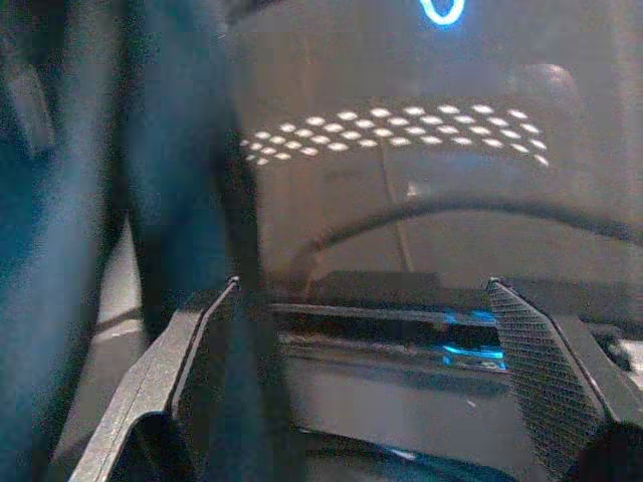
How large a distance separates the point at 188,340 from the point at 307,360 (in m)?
0.26

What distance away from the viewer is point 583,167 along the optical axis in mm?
233

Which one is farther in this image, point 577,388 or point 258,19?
point 258,19

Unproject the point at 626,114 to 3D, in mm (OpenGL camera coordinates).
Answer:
(163, 65, -217)

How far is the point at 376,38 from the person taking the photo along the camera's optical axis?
278 mm

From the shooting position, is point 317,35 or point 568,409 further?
point 317,35

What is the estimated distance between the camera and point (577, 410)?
0.07 metres

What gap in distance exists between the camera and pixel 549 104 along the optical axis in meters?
0.24

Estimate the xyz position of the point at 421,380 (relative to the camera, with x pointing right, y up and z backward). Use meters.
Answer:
(0.070, -0.102, -0.287)

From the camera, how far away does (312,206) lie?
1.085 feet

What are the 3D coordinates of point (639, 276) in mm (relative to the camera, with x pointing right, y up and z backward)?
(182, -23, -232)

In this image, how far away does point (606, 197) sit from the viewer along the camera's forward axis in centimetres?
23.0

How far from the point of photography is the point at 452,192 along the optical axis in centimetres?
27.7

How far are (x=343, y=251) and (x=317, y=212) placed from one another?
0.04 m

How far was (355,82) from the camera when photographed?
29.2cm

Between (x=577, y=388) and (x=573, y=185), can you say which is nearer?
(x=577, y=388)

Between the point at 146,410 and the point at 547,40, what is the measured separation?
0.27m

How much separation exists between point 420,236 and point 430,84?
105mm

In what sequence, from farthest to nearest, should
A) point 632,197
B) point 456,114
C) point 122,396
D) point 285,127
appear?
1. point 285,127
2. point 456,114
3. point 632,197
4. point 122,396

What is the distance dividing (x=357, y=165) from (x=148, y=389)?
256 mm

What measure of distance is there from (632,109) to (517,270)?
0.11m

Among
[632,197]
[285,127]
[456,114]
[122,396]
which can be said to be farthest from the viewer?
[285,127]

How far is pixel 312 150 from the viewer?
319 millimetres
